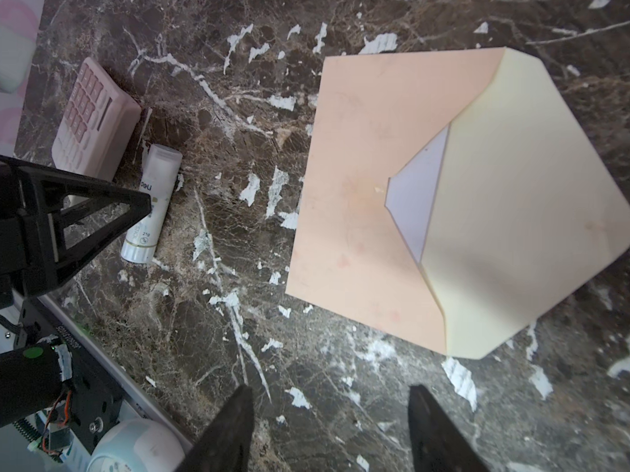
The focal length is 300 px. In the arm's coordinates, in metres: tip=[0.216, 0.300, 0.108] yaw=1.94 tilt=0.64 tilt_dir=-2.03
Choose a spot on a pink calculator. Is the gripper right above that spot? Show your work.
Pink calculator: at (100, 113)
Where the gripper would land: (397, 291)
Offset right in the picture ≈ -0.279 m
Offset up in the picture ≈ 0.130 m
Picture right, in the arm's axes = (cos(yaw), sin(yaw)) = (cos(1.94), sin(1.94)) = (-0.361, 0.933)
Picture up, in the arm's axes = (-sin(yaw), cos(yaw)) = (-0.933, -0.361)
Move = offset right × picture right + offset up × picture up = -0.279 × (-0.361, 0.933) + 0.130 × (-0.933, -0.361) = (-0.021, -0.307) m
New position = tip + move = (0.216, 0.300) + (-0.021, -0.307) = (0.195, -0.007) m
Length of the move = √((-0.021)² + (-0.307)²) = 0.308 m
Lined up (within 0.02 m)? 0.308 ≥ 0.02, so no
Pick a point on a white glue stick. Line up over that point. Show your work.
White glue stick: at (162, 158)
Where the gripper would land: (397, 291)
Offset right in the picture ≈ -0.192 m
Offset up in the picture ≈ 0.086 m
Picture right, in the arm's axes = (cos(yaw), sin(yaw)) = (cos(1.94), sin(1.94)) = (-0.361, 0.933)
Picture up, in the arm's axes = (-sin(yaw), cos(yaw)) = (-0.933, -0.361)
Move = offset right × picture right + offset up × picture up = -0.192 × (-0.361, 0.933) + 0.086 × (-0.933, -0.361) = (-0.011, -0.210) m
New position = tip + move = (0.216, 0.300) + (-0.011, -0.210) = (0.205, 0.090) m
Length of the move = √((-0.011)² + (-0.210)²) = 0.210 m
Lined up to begin with (within 0.02 m)? 0.210 ≥ 0.02, so no
